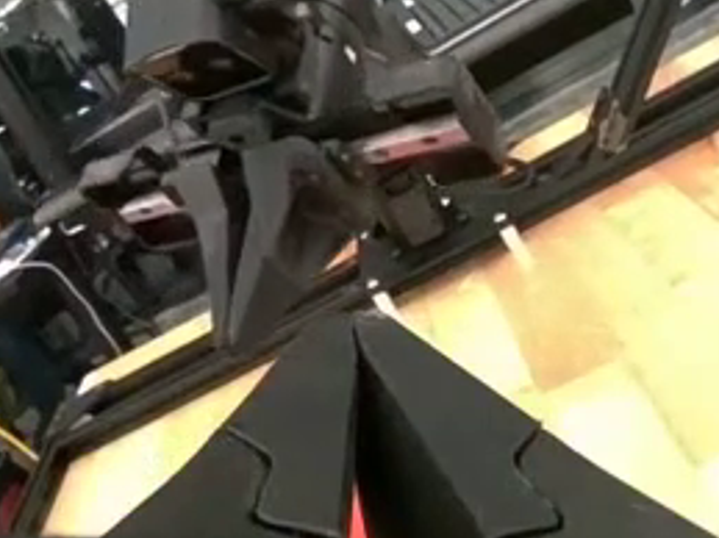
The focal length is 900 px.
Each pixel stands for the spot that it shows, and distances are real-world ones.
- point [545, 273] to point [245, 434] dist: 569 mm
- measured depth of point [251, 414]: 79 mm
- lens-to-point [367, 436] distance: 91 mm
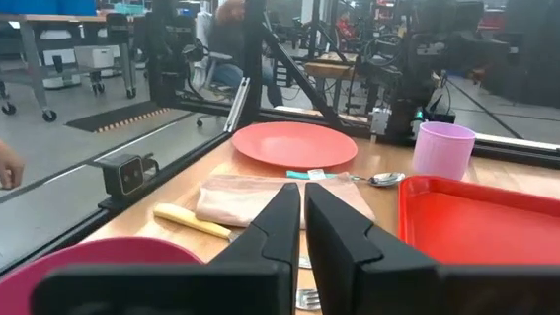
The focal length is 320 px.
- point [511, 102] to point [18, 117] dist: 6258 mm
- measured depth of point [18, 117]: 2941 mm
- lens-to-point [530, 178] distance: 604 mm
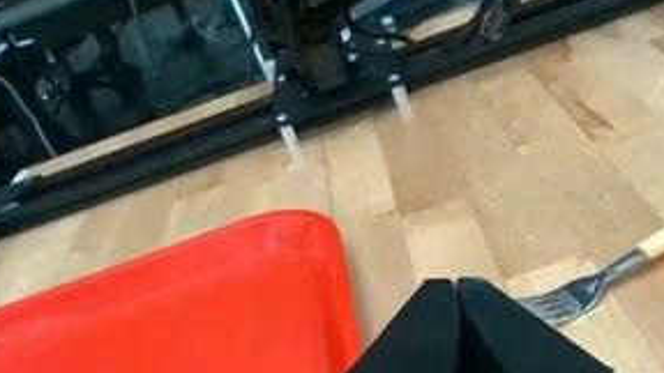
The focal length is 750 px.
- point [171, 261] to point [503, 362] dist: 468 mm
- measured depth of point [171, 261]: 526 mm
- lens-to-point [570, 183] distance: 469 mm
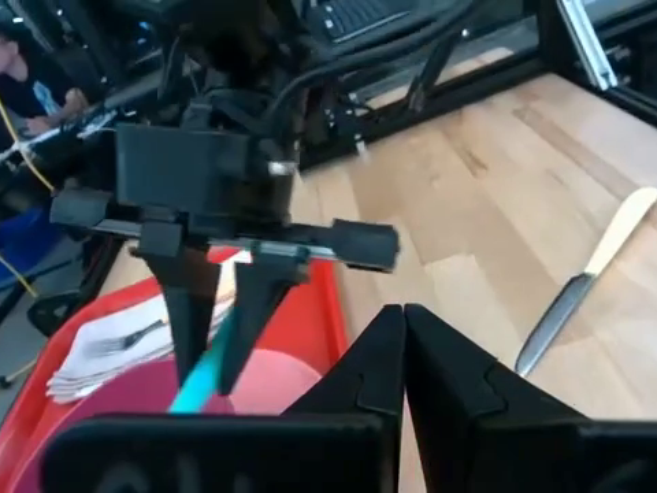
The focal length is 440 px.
- point [207, 397] to point [509, 277] dist: 267 mm
- measured depth of point [41, 386]: 484 mm
- lens-to-point [601, 254] distance: 349 mm
